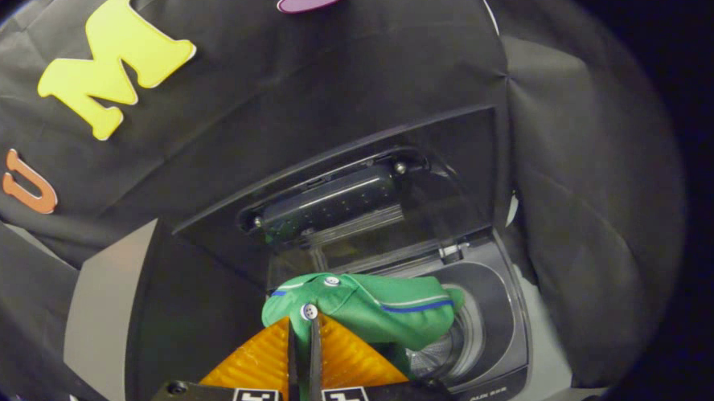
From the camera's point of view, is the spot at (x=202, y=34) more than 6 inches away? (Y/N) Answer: Y
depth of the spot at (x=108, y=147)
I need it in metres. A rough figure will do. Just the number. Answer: 0.40
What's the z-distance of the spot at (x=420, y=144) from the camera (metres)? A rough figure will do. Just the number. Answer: 0.22
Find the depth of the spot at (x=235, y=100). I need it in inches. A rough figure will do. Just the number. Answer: 19
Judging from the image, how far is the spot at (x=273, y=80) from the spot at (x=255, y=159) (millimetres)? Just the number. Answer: 245
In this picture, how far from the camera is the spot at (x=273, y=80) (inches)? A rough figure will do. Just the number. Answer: 19
